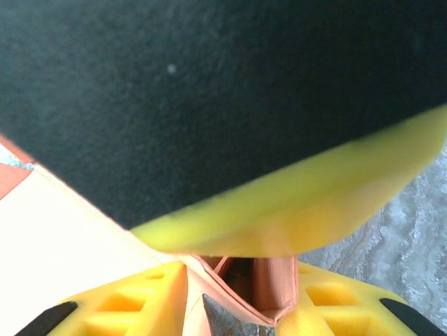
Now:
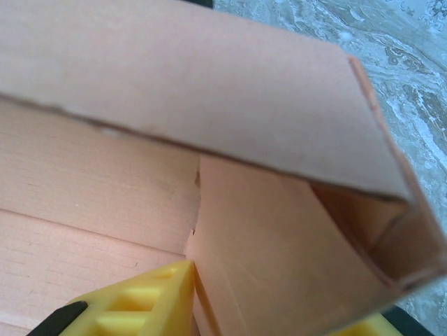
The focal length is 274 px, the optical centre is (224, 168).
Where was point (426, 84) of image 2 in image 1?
out of view
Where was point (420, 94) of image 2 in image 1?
out of view
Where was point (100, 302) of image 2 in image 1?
on the gripper
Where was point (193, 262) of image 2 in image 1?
moved
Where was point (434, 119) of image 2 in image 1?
out of view
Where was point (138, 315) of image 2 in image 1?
on the gripper
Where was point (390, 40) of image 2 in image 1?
out of view
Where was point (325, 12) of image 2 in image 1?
out of view
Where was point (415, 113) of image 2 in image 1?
out of view
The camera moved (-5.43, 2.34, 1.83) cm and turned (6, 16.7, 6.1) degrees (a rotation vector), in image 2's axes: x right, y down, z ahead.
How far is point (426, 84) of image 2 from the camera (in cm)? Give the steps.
Match in image 1: out of view, so can't triangulate
Estimated depth ≈ 26.4 cm
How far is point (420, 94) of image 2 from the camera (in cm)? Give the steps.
Match in image 1: out of view, so can't triangulate
Estimated depth ≈ 25.0 cm
